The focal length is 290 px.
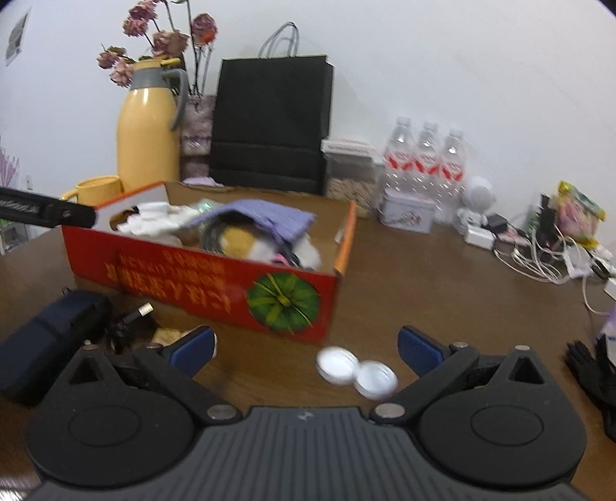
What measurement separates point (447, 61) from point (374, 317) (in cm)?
61.6

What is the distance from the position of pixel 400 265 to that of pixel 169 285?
0.989 feet

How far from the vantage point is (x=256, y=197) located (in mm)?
427

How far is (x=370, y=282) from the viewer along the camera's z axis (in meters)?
0.345

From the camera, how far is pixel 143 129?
0.443 meters

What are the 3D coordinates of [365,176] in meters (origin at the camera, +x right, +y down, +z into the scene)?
(0.115, -0.160, 0.541)

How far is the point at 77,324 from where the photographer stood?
0.565ft

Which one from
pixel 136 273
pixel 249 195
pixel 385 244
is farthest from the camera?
pixel 385 244

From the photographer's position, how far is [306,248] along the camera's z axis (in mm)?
304

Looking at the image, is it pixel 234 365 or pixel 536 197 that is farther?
pixel 536 197

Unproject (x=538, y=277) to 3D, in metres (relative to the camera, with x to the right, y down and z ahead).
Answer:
(0.424, 0.037, 0.402)

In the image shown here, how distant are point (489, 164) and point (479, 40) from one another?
1.054 ft

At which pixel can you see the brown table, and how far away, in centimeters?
[442,292], 33.4 centimeters

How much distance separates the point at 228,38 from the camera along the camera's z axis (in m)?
0.574

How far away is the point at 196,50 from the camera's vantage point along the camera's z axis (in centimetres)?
46.7

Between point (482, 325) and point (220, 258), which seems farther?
point (482, 325)

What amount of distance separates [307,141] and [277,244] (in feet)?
1.081

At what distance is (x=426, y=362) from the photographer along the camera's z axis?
0.105 metres
